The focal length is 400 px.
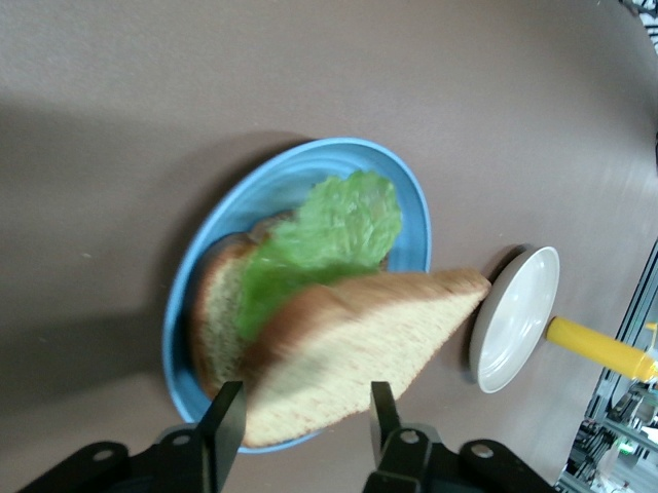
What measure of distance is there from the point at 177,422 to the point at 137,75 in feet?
0.610

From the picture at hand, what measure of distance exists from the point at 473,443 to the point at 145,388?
0.564 ft

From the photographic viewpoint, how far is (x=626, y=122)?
642 mm

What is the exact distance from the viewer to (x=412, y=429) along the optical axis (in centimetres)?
11.7

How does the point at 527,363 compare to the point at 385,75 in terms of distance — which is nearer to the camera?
the point at 385,75

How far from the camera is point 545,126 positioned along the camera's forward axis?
440 mm

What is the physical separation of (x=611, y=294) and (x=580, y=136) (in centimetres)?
67.5

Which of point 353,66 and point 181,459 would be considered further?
point 353,66

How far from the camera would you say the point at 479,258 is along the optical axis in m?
0.430

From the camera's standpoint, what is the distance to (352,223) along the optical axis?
22.3 cm

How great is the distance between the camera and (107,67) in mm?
156

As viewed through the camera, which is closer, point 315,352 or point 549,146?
point 315,352

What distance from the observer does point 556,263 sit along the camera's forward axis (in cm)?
53.0

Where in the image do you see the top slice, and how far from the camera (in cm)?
[350, 349], 18.2 cm

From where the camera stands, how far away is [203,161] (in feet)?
0.636

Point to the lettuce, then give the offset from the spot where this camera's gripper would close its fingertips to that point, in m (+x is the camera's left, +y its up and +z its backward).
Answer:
(329, 231), offset (-0.009, 0.072, -0.050)

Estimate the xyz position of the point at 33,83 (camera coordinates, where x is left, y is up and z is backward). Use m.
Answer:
(0.108, 0.060, -0.143)

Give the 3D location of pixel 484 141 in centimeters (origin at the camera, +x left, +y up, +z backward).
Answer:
(-13.9, 10.0, -36.2)

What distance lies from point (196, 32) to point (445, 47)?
7.47 inches
